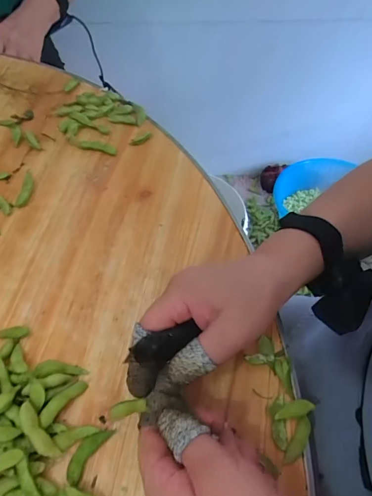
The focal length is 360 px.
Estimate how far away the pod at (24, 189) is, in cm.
43.3
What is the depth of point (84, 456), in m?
0.27
